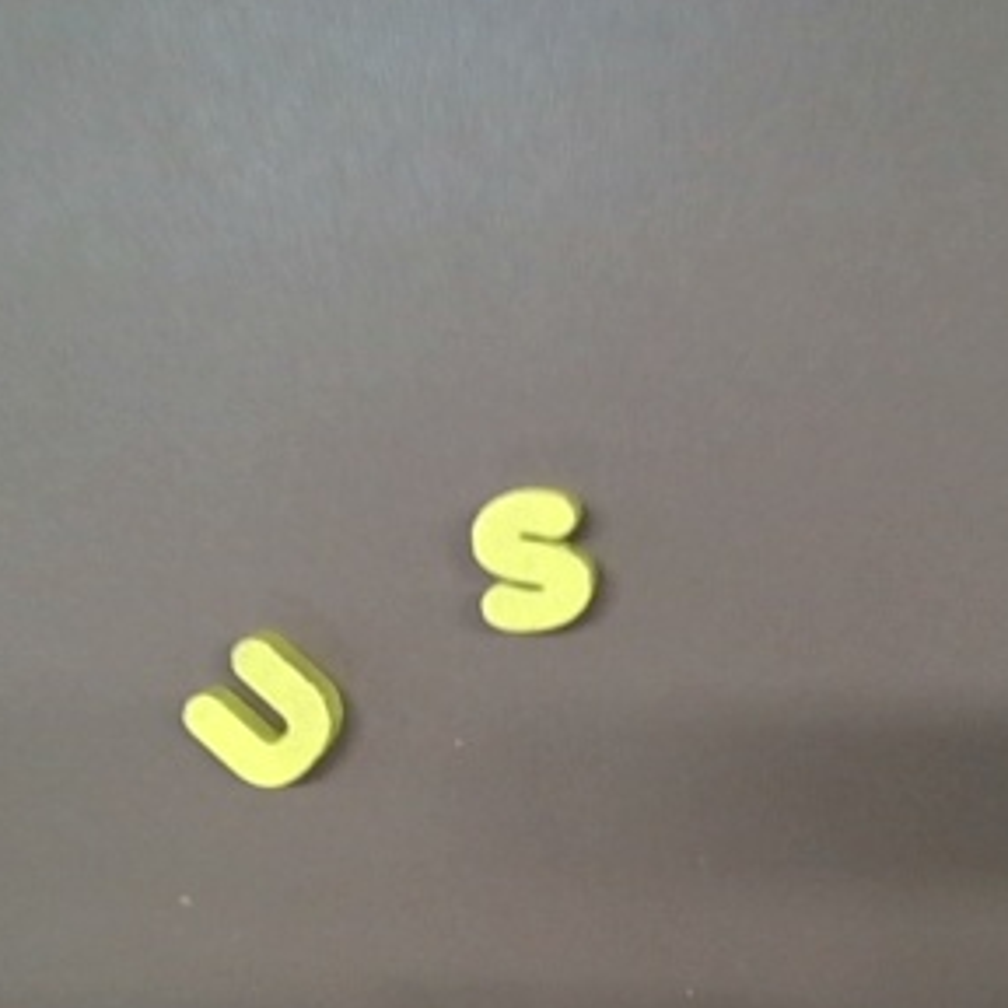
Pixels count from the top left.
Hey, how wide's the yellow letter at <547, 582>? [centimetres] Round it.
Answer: 2 cm
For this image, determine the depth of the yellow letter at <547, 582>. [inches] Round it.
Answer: 9 in
